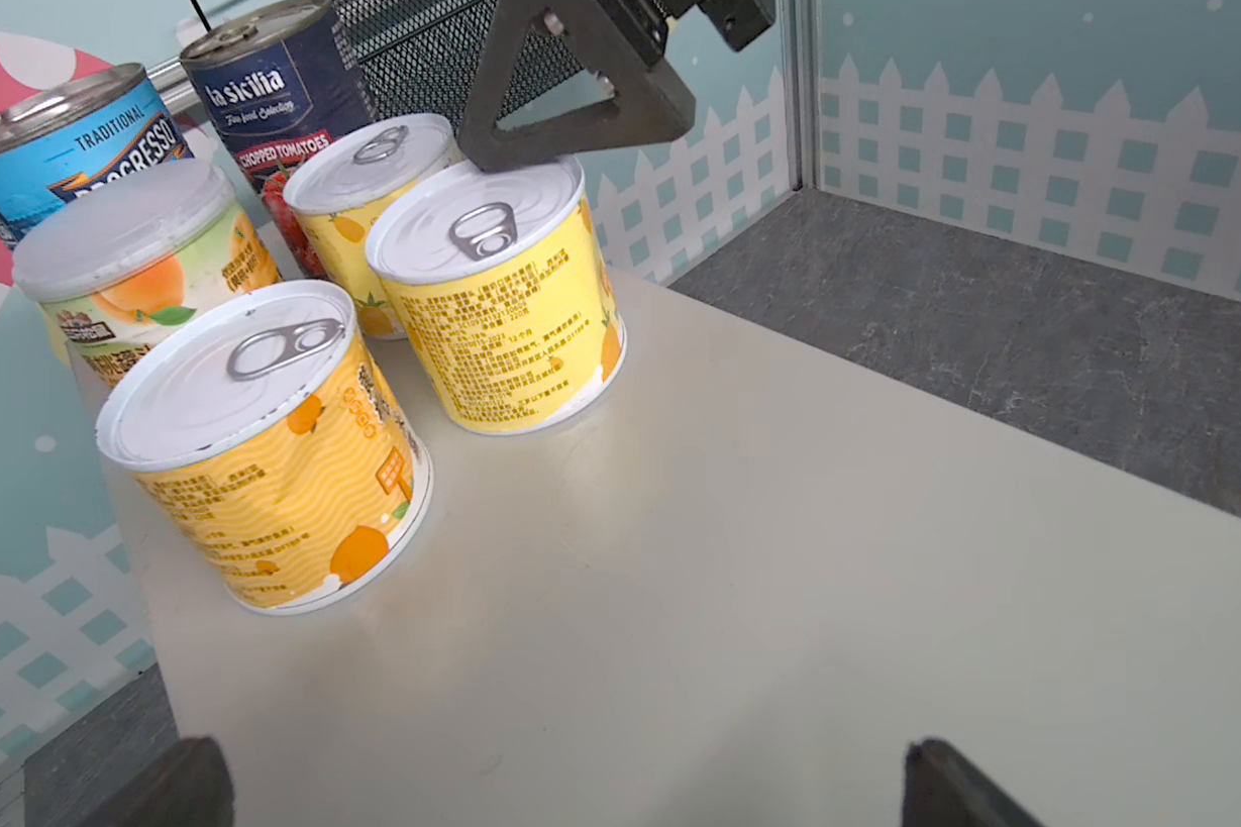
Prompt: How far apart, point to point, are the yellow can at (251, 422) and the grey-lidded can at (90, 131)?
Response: approximately 0.172 metres

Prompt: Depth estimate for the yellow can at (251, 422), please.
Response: approximately 0.168 metres

